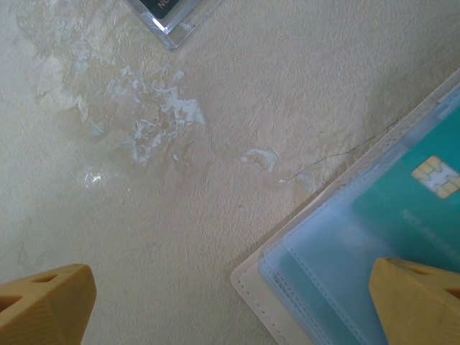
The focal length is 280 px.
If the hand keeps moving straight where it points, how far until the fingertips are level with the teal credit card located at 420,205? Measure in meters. approximately 0.012 meters
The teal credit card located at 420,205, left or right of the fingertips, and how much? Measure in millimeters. 66 millimeters right
